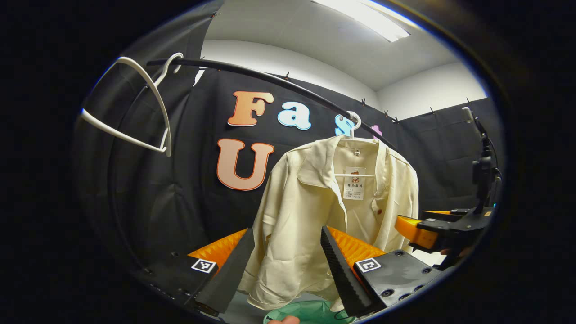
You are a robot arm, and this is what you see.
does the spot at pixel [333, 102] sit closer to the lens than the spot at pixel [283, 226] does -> No
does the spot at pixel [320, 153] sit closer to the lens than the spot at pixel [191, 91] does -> Yes
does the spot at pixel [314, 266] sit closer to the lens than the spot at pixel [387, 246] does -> No
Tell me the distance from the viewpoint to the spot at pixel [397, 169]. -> Around 27.2 centimetres
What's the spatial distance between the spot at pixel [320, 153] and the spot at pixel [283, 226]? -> Around 20.1 centimetres
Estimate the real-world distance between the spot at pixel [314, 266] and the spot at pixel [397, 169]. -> Around 33.8 centimetres
